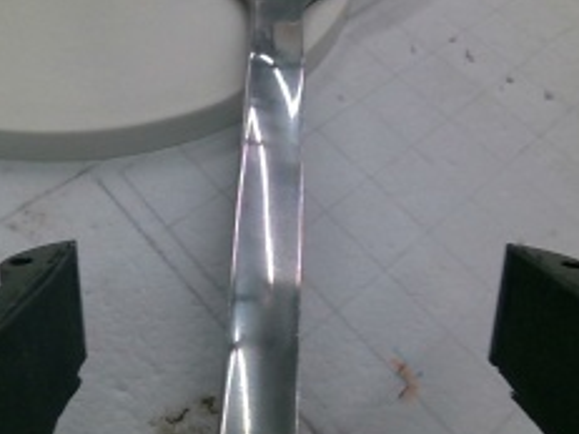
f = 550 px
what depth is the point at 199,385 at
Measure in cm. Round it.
Looks like 13 centimeters.
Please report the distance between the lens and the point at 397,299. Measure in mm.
Estimated at 151 millimeters.
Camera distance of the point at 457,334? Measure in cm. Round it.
Close to 15 centimeters.
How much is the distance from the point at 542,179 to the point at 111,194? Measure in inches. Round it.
About 5 inches, straight-line.
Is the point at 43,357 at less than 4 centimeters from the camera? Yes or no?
No.
